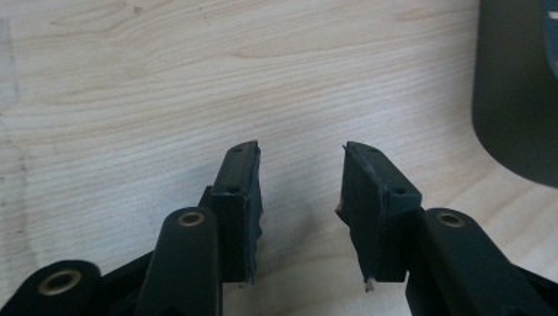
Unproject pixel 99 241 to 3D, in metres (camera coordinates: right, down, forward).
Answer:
(-0.065, 0.030, 0.112)

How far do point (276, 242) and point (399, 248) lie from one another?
52mm

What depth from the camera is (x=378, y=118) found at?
0.144 meters

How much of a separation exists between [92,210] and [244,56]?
0.095m

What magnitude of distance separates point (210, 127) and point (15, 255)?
0.083 m

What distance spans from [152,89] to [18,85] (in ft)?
0.192

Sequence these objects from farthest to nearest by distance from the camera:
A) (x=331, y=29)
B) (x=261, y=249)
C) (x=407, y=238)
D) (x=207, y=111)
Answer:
1. (x=331, y=29)
2. (x=207, y=111)
3. (x=261, y=249)
4. (x=407, y=238)

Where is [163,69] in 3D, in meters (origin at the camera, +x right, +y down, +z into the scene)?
(-0.054, -0.042, 0.147)

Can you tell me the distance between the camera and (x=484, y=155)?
0.462 feet

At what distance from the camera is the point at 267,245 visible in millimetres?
117

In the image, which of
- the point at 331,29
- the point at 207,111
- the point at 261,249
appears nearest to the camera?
the point at 261,249

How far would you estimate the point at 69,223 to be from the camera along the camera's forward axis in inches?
4.47

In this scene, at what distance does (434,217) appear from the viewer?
7.1 centimetres

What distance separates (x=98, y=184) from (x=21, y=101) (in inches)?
2.19

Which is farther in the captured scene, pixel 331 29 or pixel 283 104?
pixel 331 29

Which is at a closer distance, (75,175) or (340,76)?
(75,175)

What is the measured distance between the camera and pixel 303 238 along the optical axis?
11.9cm

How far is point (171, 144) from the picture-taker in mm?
130

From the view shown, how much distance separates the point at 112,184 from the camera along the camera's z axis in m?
0.121

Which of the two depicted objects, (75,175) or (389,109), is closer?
(75,175)

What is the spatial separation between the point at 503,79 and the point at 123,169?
0.517ft

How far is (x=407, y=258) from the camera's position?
0.076 meters

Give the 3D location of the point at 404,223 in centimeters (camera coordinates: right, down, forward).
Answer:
(2.9, 1.5, 7.4)
